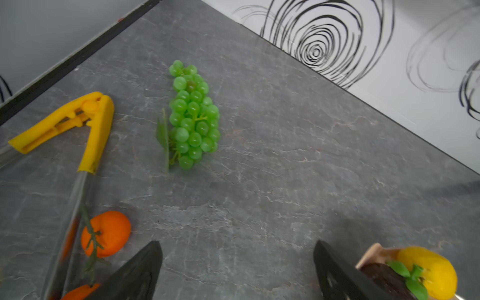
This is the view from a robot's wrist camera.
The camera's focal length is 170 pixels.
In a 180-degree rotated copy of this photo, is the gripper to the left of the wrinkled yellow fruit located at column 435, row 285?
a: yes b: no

b

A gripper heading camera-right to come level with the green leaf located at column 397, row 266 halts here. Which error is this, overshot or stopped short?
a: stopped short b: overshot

a

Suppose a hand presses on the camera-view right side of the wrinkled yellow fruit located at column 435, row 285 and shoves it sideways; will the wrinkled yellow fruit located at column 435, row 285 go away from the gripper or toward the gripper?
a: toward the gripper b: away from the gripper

a

